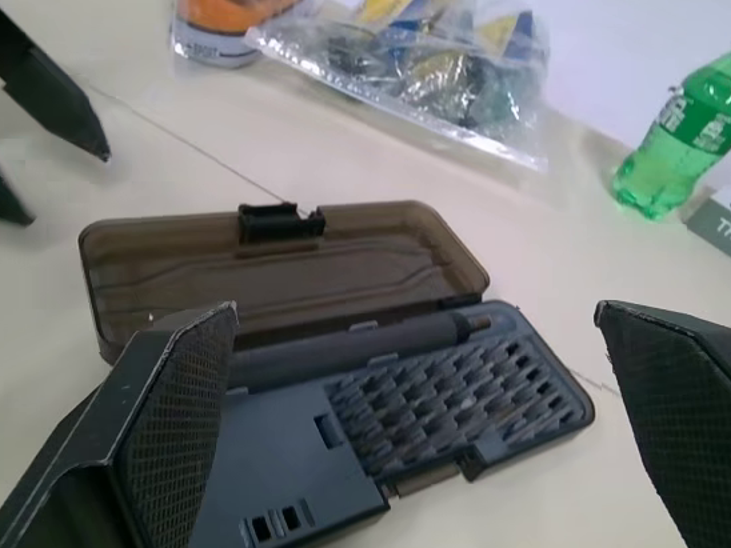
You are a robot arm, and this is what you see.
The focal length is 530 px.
Input: For this image, determine the depth of the surface at column 172, row 50. Give it in mm. Roughly is fine. Format: JSON
Output: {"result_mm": 444}
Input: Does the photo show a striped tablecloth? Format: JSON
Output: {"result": false}
Input: Camera-to-screwdriver bit case located at column 452, row 395 range, in mm? Roughly is fine. Format: JSON
Output: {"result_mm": 236}
